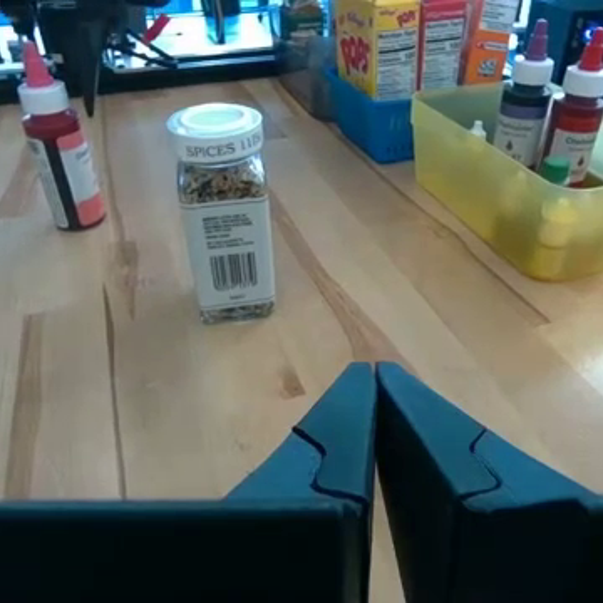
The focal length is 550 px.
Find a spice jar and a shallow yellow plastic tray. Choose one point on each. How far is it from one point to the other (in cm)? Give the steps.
Spice jar: at (218, 134), depth ≈ 24.2 cm
Shallow yellow plastic tray: at (566, 233), depth ≈ 30.9 cm
Difference across the image ≈ 18.7 cm
Depth difference = 30.9 - 24.2 = 6.7 cm
Straight-line distance = √(difference across the image² + depth difference²) = √(18.7² + 6.7²) = 19.9 cm
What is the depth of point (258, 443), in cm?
23.9
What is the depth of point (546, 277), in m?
0.333
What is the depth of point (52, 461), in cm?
23.1
